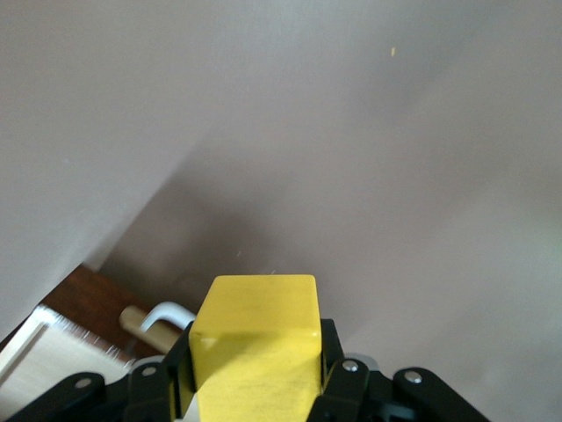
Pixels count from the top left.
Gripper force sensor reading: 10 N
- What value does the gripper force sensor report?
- The gripper force sensor reports 10 N.
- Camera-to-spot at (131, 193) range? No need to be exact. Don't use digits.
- Four hundred twenty-one millimetres.
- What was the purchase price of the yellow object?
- The purchase price of the yellow object cannot be determined from the photo.
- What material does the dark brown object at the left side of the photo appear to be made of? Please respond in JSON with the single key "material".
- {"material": "wood"}
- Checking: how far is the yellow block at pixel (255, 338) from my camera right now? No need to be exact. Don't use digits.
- One hundred twenty-six millimetres.
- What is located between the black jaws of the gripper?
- A yellow block
